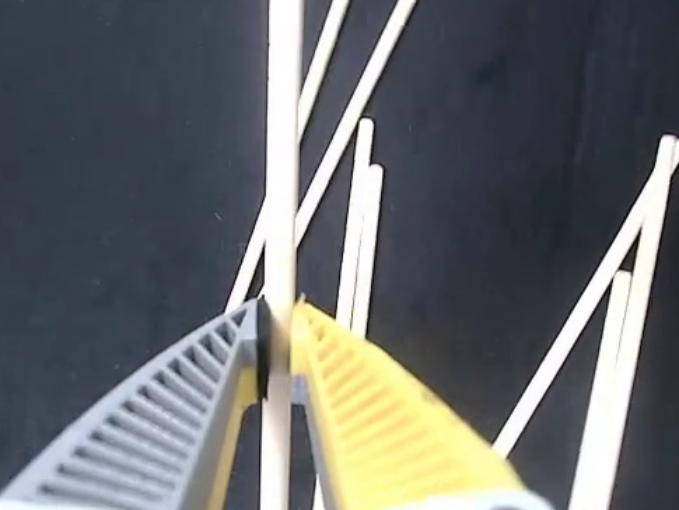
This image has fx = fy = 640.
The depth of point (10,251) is 0.256 meters.
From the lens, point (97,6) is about 0.253 meters away.
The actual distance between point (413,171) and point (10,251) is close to 0.167 meters.
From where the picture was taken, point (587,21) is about 0.230 meters away.
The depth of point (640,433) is 0.224 meters.
